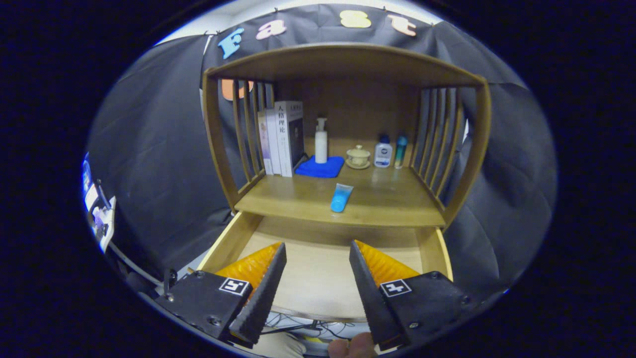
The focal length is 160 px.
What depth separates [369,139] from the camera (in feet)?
1.954

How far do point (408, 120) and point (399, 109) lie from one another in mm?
59

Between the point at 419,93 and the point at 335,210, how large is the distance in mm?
572

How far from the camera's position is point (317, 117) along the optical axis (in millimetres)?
586

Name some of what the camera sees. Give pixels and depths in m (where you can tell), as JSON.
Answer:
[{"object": "counter", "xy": [298, 196], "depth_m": 0.423}, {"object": "soft blue cloth", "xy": [320, 168], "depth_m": 0.561}, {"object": "glossy plastic tube", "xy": [341, 196], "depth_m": 0.367}, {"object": "pulled-out drawer", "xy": [323, 269]}]

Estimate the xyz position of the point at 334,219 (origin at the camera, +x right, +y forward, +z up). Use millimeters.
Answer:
(25, 338, -94)

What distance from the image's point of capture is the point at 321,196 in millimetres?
424

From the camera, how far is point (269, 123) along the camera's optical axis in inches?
17.55

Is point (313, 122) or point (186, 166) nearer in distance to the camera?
point (313, 122)

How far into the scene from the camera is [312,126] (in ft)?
1.981

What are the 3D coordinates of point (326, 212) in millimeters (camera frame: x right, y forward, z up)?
(8, 362, -80)

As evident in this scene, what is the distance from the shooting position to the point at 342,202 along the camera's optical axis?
0.354 m

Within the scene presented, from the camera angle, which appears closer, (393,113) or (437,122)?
(437,122)

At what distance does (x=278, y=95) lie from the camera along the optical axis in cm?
54.0

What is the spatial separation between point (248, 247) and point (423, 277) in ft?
1.456

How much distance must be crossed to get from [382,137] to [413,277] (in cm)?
58.7

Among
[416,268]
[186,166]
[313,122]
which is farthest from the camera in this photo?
[186,166]

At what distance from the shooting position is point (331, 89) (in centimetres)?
51.7
